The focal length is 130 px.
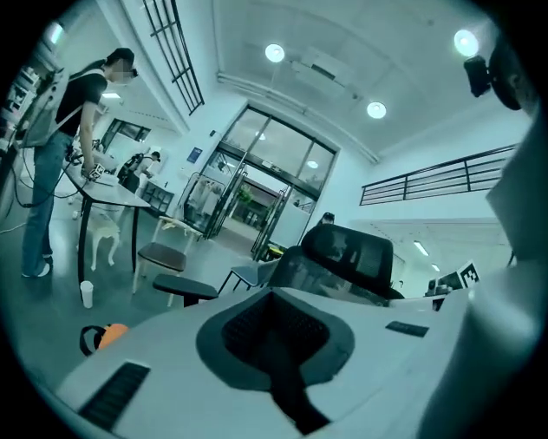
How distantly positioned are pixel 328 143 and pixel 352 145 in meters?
0.831

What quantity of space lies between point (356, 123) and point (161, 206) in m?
6.203

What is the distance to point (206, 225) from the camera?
3204 mm

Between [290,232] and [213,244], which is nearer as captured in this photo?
[213,244]

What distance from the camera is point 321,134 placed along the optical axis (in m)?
3.579

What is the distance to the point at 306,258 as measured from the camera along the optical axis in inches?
20.91

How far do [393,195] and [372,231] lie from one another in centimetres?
144.0

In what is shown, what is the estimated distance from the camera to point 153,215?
2.575 meters

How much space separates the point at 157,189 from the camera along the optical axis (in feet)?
8.566

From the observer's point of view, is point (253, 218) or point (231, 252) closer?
point (231, 252)

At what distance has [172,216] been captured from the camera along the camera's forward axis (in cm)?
278.2

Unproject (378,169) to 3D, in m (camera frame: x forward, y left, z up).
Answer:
(3.457, -3.423, 1.632)

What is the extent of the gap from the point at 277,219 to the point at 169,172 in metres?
3.237

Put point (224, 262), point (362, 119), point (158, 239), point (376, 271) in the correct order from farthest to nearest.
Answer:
point (362, 119)
point (224, 262)
point (158, 239)
point (376, 271)

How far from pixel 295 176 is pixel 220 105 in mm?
3241

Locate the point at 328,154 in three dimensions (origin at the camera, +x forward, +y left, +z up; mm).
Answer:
(4007, -1851, 2209)

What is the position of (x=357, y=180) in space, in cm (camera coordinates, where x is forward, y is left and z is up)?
(378.6, -275.6, 127.1)

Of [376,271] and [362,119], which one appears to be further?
[362,119]

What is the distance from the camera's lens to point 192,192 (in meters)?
2.834

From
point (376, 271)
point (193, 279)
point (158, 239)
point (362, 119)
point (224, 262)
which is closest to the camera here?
point (376, 271)

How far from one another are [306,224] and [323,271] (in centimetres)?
343.2

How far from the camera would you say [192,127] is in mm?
2909

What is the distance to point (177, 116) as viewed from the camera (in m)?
2.256
